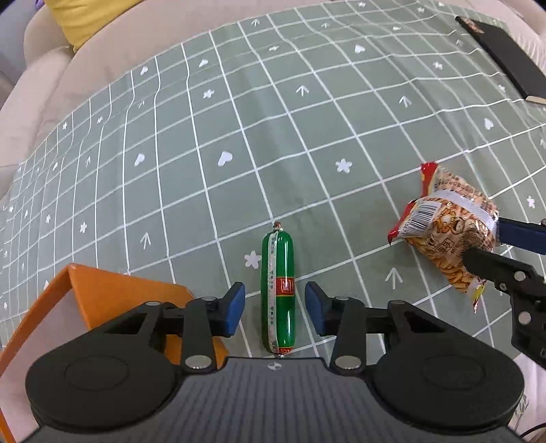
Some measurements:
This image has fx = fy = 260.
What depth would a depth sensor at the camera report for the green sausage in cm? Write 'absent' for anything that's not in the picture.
15.9 cm

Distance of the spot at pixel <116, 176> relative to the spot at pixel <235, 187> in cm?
15.3 cm

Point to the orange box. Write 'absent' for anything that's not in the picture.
<113, 296>

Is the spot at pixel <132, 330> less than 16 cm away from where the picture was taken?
yep

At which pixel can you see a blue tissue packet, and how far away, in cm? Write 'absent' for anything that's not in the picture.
absent

